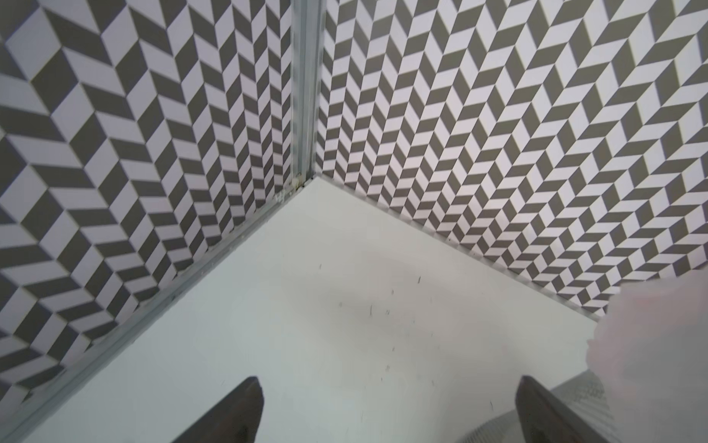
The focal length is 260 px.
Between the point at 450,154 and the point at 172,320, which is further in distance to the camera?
the point at 450,154

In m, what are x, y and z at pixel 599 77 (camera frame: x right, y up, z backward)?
(0.280, 0.155, -0.280)

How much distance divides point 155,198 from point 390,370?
31.6 cm

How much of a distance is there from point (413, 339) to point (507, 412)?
5.20 inches

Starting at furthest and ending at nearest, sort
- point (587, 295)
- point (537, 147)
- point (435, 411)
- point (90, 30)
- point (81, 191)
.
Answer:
point (587, 295)
point (537, 147)
point (435, 411)
point (81, 191)
point (90, 30)

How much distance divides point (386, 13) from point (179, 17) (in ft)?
0.77

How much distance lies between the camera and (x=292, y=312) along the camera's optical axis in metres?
0.32

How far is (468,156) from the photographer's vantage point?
393 millimetres

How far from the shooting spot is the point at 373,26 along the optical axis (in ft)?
1.19

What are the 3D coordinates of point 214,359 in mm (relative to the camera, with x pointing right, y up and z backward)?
(-141, -133, -267)

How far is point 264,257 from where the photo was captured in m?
0.36

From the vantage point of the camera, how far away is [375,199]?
51.5 cm

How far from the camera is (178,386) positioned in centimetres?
24.7

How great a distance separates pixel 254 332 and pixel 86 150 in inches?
8.20

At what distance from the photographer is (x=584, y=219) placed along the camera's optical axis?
1.185 feet

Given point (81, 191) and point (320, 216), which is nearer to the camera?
point (81, 191)

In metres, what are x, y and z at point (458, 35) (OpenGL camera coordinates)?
(0.131, 0.216, -0.323)

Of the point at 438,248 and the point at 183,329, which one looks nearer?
the point at 183,329

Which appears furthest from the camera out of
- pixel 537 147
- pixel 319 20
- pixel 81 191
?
pixel 319 20

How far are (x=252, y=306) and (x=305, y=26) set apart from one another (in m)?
0.35

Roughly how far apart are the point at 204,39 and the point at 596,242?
56.6 centimetres

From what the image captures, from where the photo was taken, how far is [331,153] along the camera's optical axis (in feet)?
1.66

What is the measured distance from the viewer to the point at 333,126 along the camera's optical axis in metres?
0.47
